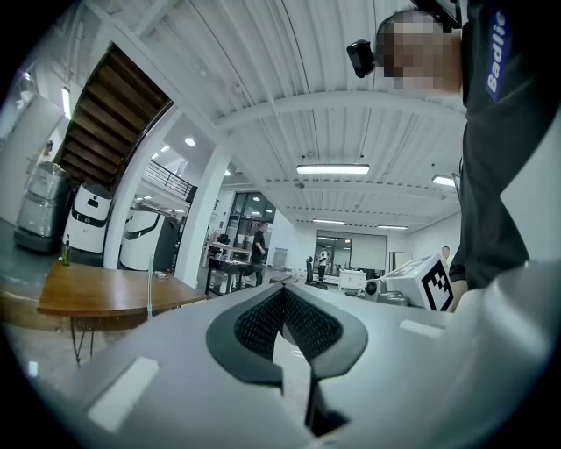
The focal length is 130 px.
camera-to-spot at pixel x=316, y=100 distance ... 4 ft
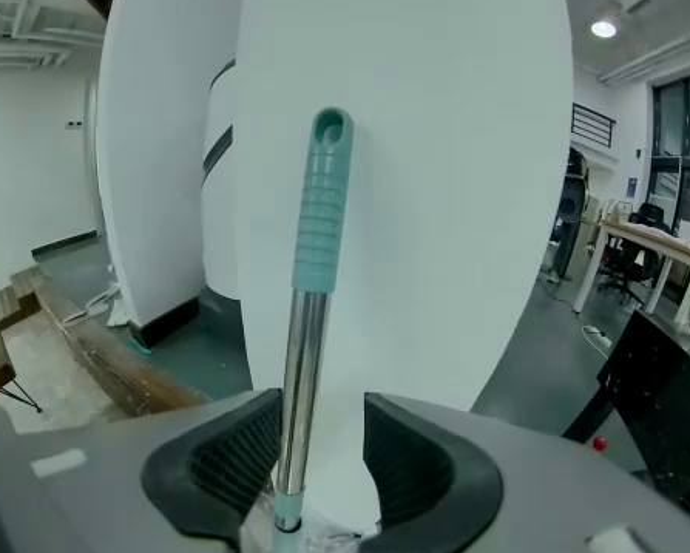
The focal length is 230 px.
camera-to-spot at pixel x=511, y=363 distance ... 3 ft
